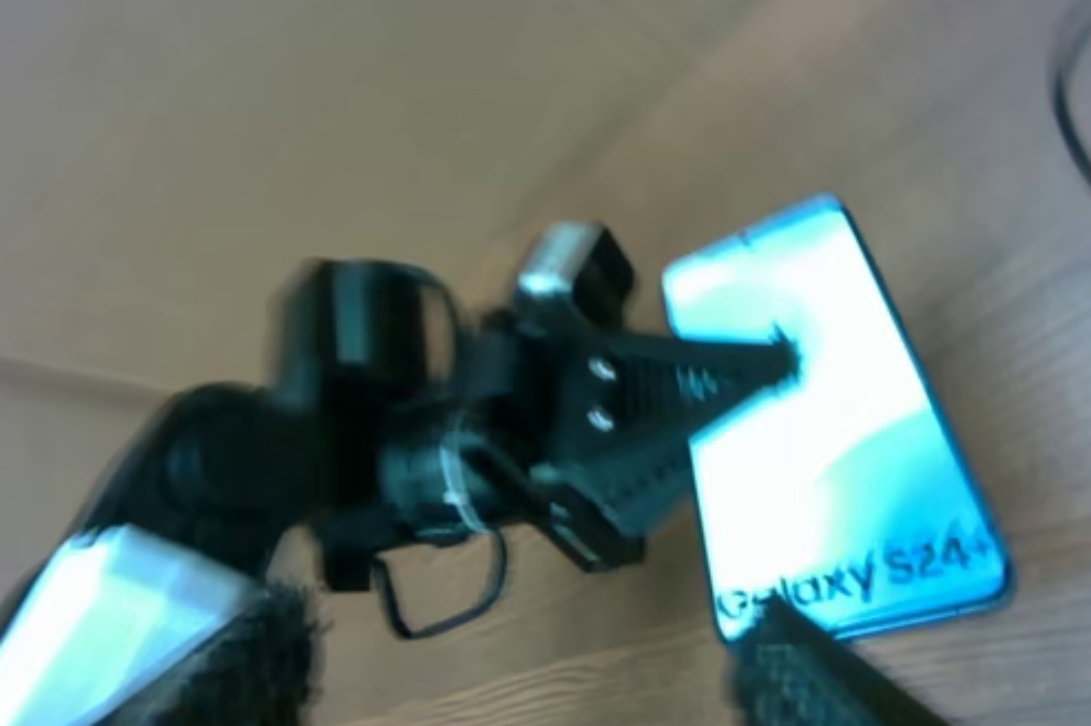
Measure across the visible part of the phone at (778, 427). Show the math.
Physical size ≈ 7.3 cm
Edge pixels: (692, 445), (933, 397)
Apparent size = √((933 - 692)² + (445 - 397)²) = 246 px
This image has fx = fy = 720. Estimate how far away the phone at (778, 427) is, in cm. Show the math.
Depth = focal length · physical size / apparent size = 720 · 7.3 / 246 = 21.4 cm
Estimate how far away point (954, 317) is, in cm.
35.6
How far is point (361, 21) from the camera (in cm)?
47.5
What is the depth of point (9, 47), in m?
0.457
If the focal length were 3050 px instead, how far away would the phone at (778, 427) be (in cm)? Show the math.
Depth = focal length · physical size / apparent size = 3050 · 7.3 / 246 = 90.5 cm
